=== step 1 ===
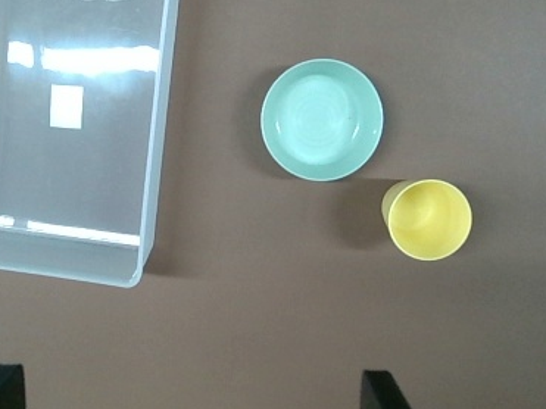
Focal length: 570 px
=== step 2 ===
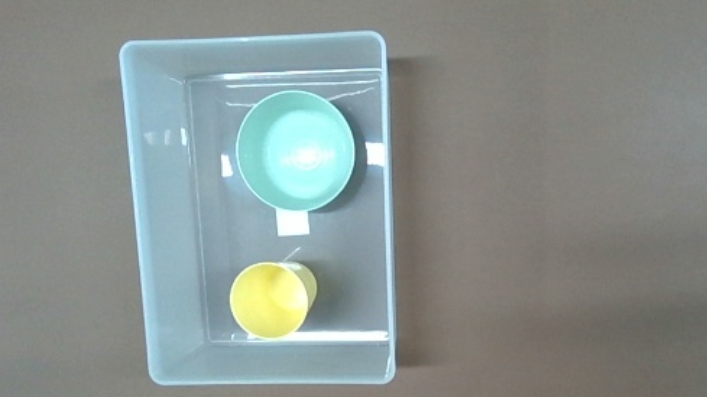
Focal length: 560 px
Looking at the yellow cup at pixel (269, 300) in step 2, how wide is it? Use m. Roughly 0.081 m.
